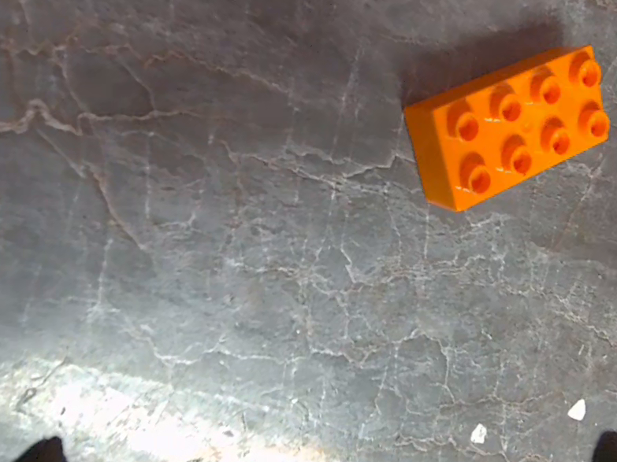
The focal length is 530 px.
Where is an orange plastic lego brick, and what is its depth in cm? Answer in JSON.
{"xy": [519, 119], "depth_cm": 16.4}
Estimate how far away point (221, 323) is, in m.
0.16
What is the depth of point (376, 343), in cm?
18.3
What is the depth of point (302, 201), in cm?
16.8
